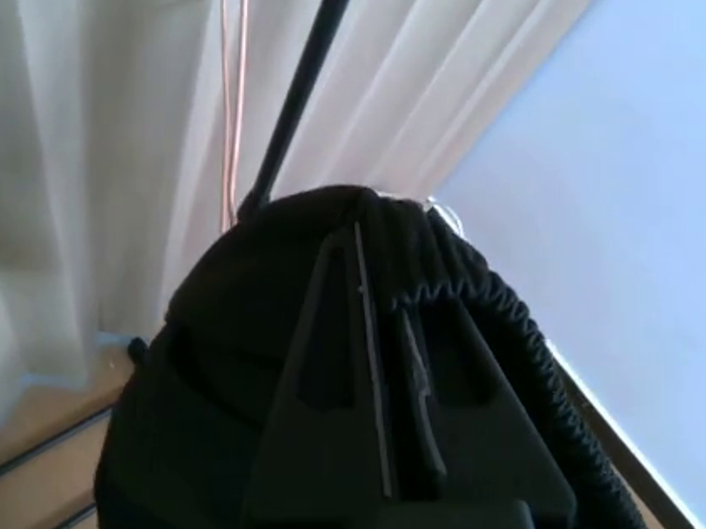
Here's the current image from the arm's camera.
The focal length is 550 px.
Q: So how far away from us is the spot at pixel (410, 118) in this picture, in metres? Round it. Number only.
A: 1.2
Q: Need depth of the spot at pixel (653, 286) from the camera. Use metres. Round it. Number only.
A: 1.4
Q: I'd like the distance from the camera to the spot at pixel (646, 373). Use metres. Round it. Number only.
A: 1.5
